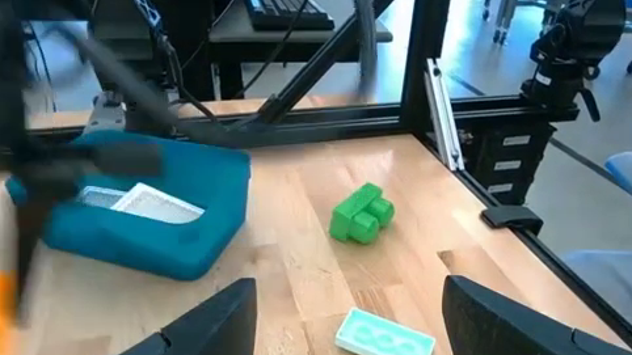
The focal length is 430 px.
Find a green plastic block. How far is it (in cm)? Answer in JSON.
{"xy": [363, 214], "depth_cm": 39.7}
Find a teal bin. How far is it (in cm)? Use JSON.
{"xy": [171, 250], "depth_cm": 33.2}
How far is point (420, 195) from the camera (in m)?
0.475
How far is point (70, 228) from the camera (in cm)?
35.5
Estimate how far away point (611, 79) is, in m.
3.524
